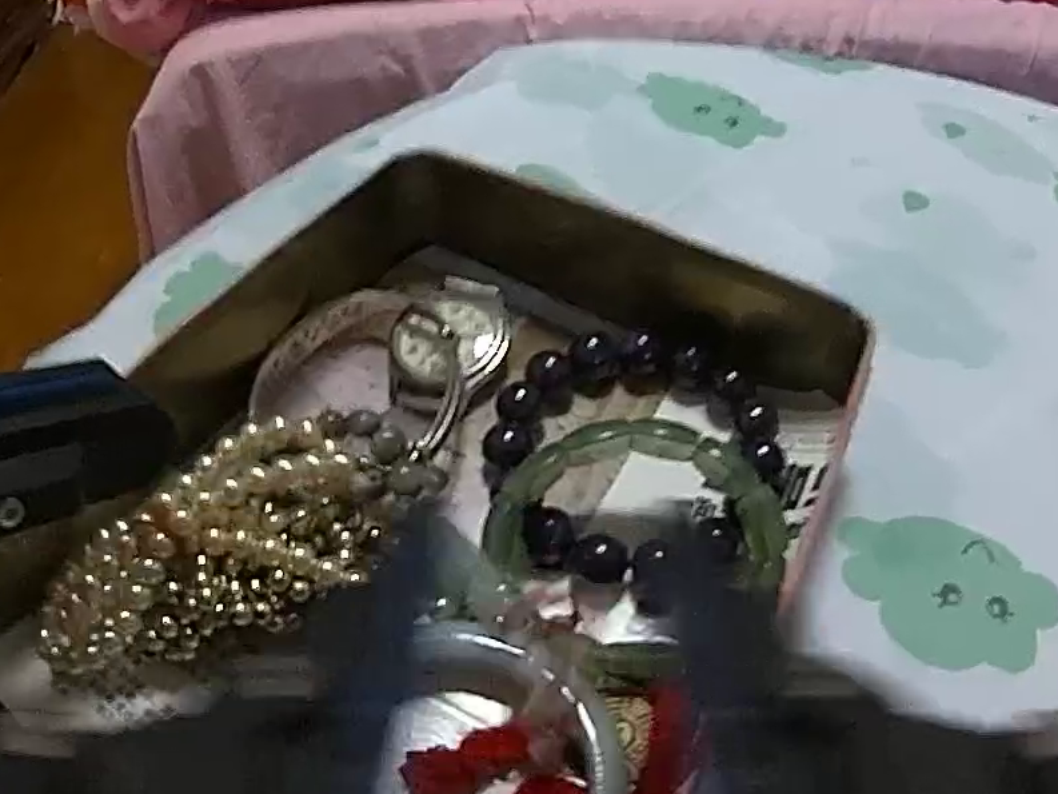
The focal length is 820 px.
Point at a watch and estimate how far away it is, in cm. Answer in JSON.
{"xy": [470, 306], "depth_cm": 24.1}
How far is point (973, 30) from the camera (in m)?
0.829
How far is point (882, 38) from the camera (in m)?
0.818
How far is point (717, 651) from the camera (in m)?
0.081
